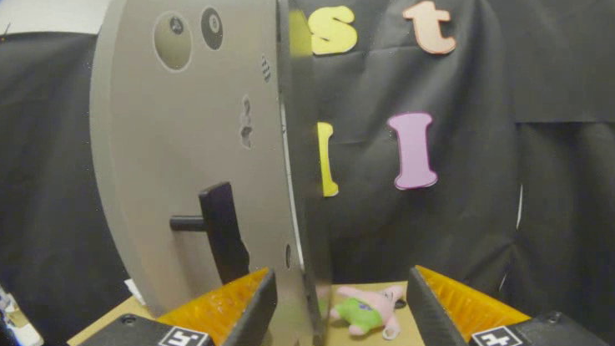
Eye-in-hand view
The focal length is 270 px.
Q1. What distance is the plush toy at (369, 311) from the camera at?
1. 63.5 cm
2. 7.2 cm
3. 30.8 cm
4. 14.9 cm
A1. 1. 63.5 cm

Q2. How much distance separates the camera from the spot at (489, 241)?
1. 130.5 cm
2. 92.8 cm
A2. 2. 92.8 cm

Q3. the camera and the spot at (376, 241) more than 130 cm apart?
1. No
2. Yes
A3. 1. No

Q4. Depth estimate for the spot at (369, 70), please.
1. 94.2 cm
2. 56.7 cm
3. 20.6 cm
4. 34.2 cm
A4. 1. 94.2 cm

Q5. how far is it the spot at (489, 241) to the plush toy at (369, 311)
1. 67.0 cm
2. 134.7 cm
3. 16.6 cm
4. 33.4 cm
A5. 1. 67.0 cm

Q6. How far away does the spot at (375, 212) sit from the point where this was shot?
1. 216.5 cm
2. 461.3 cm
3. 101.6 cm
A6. 3. 101.6 cm

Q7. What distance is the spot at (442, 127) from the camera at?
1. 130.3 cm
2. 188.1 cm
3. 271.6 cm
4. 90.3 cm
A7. 4. 90.3 cm

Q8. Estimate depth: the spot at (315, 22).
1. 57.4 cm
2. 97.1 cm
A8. 2. 97.1 cm

